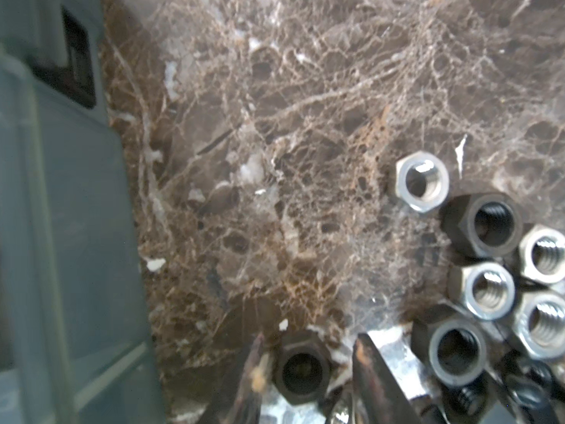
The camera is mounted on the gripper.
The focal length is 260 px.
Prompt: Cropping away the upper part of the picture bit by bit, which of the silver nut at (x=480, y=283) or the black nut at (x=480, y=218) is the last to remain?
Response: The silver nut

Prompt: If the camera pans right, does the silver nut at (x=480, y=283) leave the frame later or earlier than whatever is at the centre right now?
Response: Later

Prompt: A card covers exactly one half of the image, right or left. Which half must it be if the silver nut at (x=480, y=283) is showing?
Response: Left

